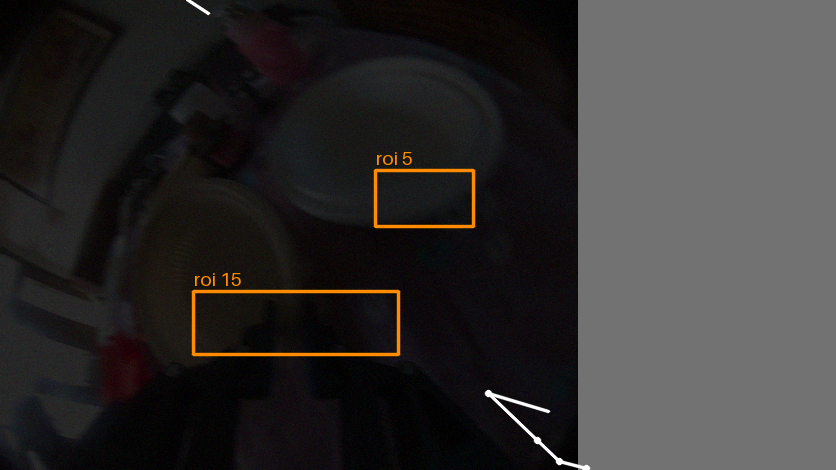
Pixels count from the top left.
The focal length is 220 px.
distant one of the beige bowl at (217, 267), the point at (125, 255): The point at (125, 255).
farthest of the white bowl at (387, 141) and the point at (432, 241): The white bowl at (387, 141).
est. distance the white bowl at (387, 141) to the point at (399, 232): 0.073 m.
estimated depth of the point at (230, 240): 0.153 m.
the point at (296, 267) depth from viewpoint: 0.112 m.
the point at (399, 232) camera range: 0.126 m.
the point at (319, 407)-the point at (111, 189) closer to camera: The point at (319, 407).
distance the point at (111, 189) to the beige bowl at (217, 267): 2.009 m.
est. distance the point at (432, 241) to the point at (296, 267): 0.084 m.
